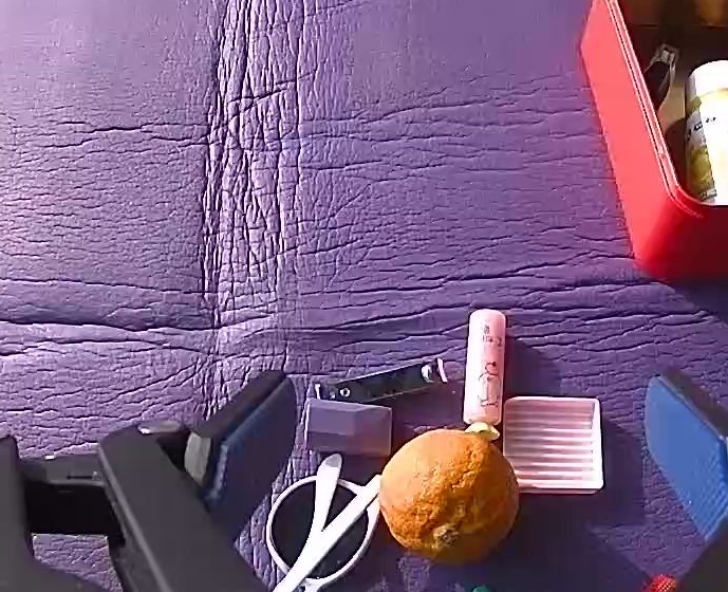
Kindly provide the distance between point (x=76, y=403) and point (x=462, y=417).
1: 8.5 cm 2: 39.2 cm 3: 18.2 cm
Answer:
3
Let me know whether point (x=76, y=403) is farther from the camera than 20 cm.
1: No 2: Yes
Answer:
2
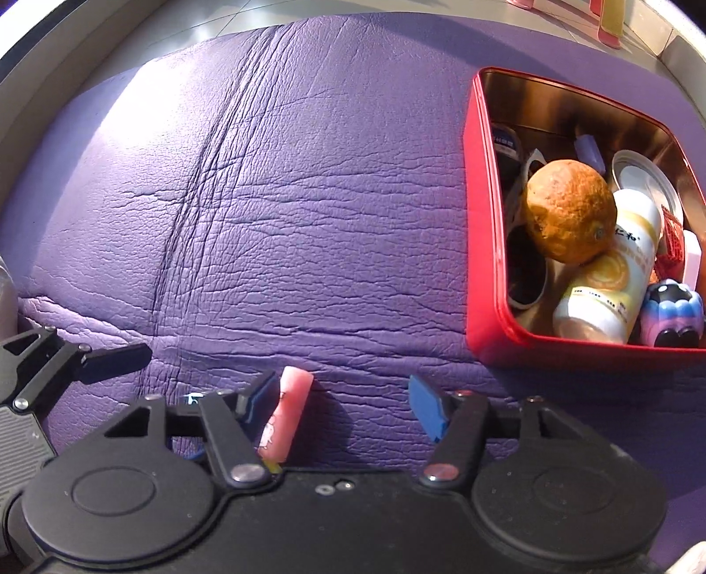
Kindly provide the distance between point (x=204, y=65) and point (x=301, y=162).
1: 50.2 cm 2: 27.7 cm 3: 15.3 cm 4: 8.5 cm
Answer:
2
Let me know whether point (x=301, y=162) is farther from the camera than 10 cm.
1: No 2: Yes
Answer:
2
